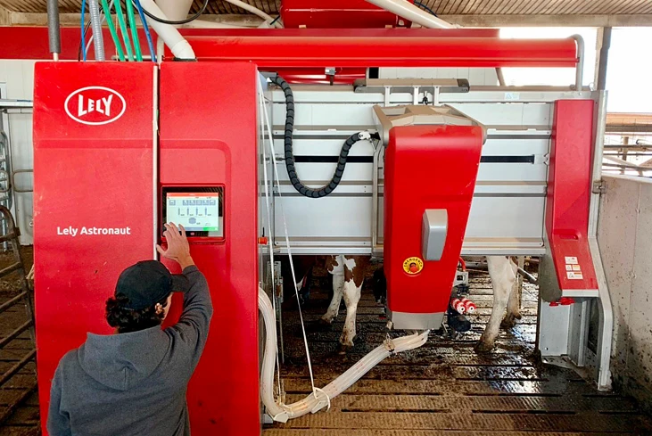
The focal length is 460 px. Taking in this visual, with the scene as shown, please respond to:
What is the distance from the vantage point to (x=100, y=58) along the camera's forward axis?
71.1 inches

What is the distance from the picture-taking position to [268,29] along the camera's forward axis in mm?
2869

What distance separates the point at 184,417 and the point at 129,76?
122cm

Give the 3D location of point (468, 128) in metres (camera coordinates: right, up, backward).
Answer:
(0.60, 0.38, -1.93)

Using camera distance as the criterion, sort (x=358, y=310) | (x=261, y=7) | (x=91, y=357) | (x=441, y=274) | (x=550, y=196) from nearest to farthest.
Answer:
(x=91, y=357), (x=441, y=274), (x=550, y=196), (x=358, y=310), (x=261, y=7)

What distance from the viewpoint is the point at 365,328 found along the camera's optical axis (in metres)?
3.54

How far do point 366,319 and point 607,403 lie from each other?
1736mm

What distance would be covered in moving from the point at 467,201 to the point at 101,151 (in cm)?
148

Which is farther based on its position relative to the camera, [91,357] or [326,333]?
[326,333]

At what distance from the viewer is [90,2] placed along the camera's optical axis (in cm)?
177

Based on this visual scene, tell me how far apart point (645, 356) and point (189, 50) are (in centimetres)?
278

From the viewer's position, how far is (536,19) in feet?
24.3

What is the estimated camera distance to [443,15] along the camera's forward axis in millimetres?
7438

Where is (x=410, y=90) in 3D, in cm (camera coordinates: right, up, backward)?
(46, 70, -252)

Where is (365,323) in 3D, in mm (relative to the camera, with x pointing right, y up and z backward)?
(312, -838, -3652)

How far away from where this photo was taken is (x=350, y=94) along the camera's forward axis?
8.25ft

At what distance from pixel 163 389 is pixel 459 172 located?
1.39 m

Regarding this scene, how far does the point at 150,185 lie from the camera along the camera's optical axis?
170 cm

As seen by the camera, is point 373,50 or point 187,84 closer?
point 187,84

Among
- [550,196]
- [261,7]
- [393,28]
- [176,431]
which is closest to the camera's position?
[176,431]

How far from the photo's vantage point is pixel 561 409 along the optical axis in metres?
2.45

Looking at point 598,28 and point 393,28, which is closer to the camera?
point 393,28

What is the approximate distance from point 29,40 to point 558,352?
4.60 metres
